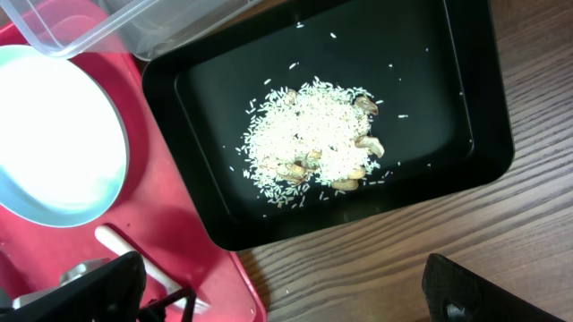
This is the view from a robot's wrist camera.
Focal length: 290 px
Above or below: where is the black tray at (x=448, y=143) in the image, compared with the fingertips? above
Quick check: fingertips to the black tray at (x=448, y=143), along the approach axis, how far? 17.7 cm
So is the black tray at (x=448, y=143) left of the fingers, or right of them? right
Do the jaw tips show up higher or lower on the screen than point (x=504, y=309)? higher
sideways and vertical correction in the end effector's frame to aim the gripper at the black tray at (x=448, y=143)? right: 15.1 cm, down: 2.5 cm
